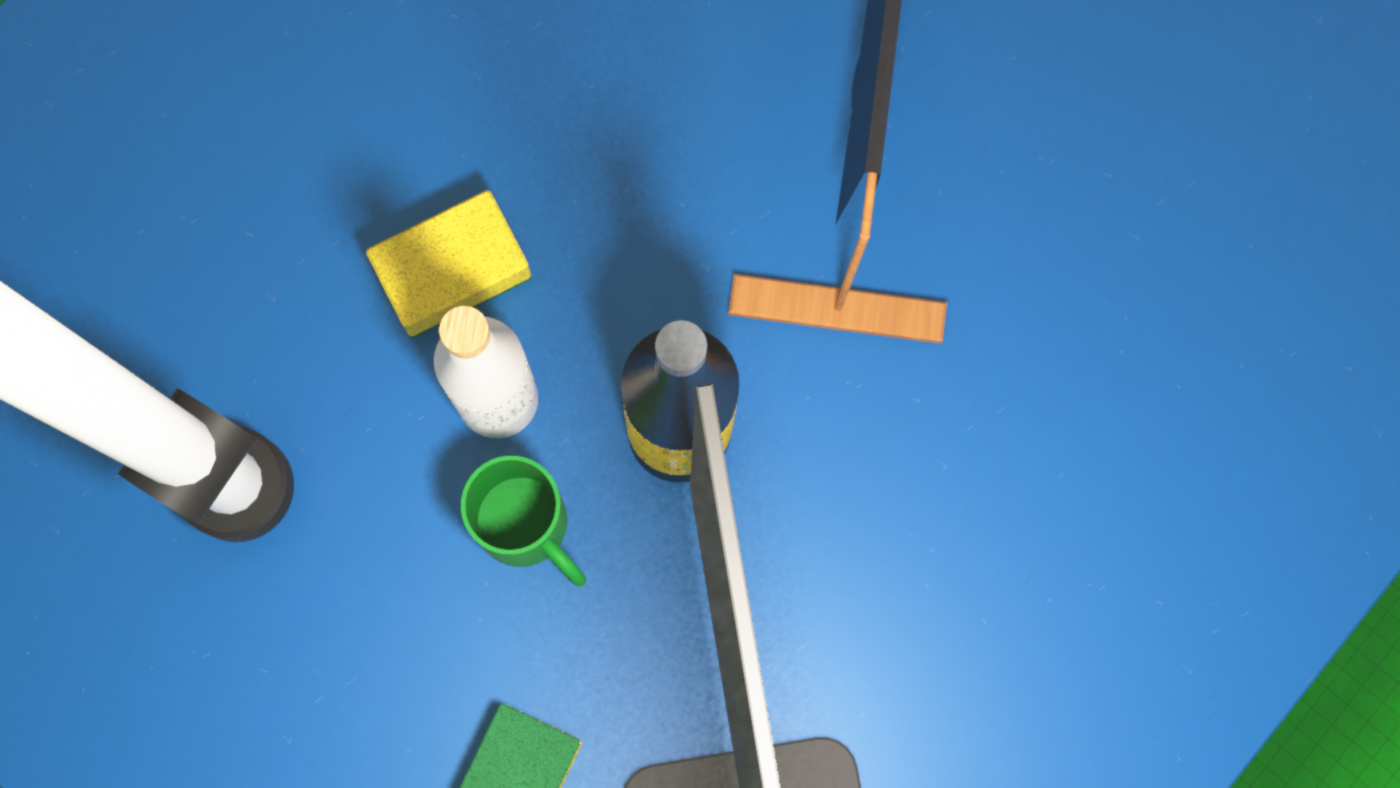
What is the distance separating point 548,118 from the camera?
1.437 metres

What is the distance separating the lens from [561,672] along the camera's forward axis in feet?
4.458

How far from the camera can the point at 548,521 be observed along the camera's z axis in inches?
54.14

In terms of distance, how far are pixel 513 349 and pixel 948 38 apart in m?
0.449

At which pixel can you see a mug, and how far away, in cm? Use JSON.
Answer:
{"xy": [518, 515], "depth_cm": 137.6}

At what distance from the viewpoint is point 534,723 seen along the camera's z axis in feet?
4.321

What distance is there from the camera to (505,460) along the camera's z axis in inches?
51.02

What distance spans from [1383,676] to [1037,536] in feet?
3.224

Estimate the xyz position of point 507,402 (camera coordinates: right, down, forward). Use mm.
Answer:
(-131, 6, 1279)

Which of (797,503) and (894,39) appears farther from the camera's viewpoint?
(797,503)

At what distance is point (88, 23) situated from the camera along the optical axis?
4.743ft

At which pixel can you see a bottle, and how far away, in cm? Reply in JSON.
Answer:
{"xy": [673, 394], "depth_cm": 115.9}

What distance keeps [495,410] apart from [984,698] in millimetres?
410

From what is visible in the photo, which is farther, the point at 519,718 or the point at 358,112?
the point at 358,112

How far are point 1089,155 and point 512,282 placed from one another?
449mm

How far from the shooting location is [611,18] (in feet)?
4.765

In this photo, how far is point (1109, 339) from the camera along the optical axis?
4.628ft

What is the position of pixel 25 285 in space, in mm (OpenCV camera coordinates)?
(-503, -81, 1407)
